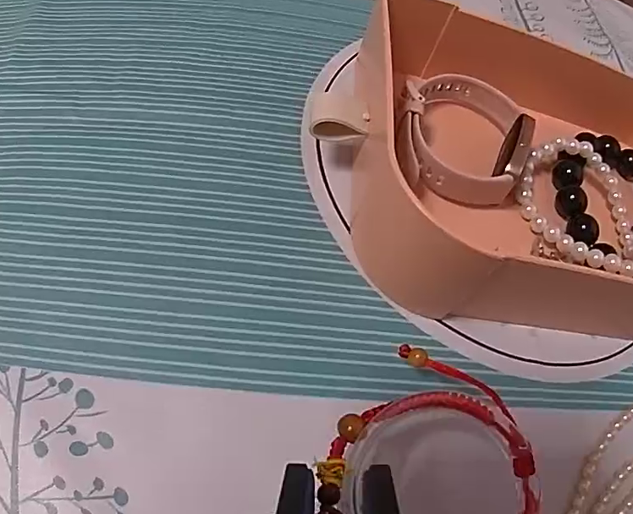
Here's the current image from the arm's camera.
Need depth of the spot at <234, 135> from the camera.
210 millimetres.
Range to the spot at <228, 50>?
236 millimetres.
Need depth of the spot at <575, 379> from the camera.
184 millimetres.
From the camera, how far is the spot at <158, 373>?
159 millimetres.
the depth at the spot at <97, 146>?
197 millimetres.
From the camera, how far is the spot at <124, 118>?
206 millimetres.
